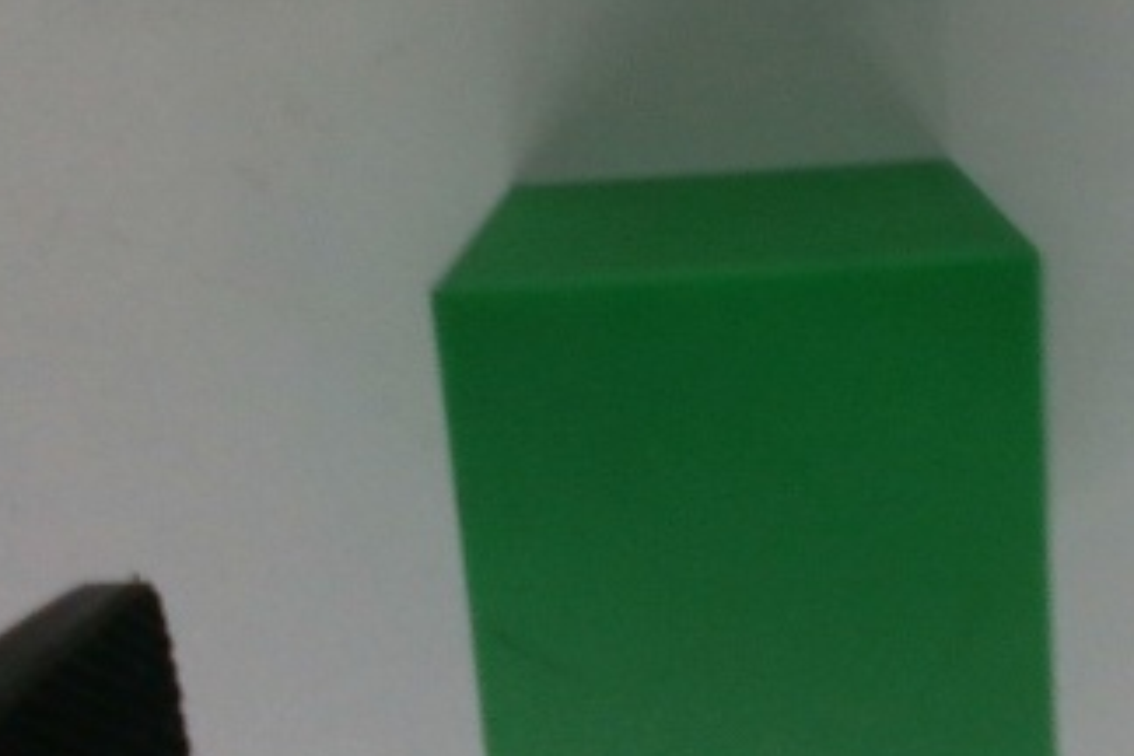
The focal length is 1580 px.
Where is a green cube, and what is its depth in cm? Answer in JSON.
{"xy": [743, 362], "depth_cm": 12.9}
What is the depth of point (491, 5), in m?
0.169
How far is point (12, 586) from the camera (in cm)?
18.4
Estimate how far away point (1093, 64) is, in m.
0.169
